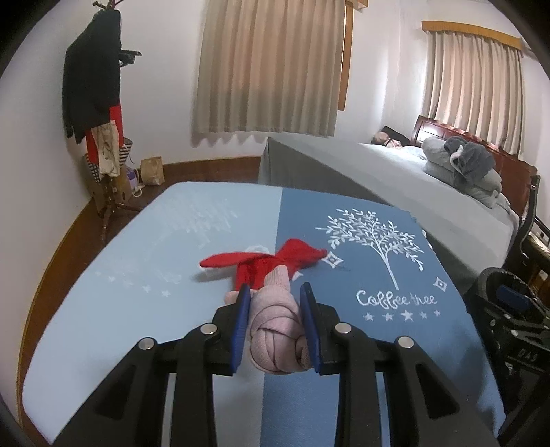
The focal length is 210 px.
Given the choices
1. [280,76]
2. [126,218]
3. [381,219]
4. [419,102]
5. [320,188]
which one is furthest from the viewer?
[419,102]

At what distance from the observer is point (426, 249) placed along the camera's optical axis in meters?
0.33

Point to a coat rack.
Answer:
(100, 103)

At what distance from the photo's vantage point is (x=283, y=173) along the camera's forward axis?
1.45 metres

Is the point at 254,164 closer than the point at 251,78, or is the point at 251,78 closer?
the point at 251,78

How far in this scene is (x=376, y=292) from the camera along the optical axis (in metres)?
0.24

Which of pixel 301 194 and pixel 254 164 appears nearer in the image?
pixel 301 194

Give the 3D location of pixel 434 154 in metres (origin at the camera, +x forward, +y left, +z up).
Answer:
(1.227, -1.257, 0.631)

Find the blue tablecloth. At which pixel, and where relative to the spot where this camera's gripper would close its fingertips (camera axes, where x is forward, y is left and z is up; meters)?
(401, 329), offset (0.063, -0.145, -0.074)

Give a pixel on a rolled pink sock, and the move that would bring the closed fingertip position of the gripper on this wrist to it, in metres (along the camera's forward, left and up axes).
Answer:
(277,330), offset (-0.036, -0.001, -0.011)

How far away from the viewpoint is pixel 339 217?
1.303ft

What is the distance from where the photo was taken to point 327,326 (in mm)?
81

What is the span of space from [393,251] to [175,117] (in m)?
2.02

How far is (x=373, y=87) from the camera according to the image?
6.876 feet

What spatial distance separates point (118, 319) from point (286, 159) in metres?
1.38

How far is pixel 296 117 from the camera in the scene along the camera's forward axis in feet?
6.38

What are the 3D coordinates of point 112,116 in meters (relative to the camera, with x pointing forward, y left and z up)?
(0.799, 0.943, 0.688)

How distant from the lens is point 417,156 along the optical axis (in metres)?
1.82

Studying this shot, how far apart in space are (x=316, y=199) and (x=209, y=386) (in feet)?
1.40

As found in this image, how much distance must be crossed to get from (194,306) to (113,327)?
0.10 metres
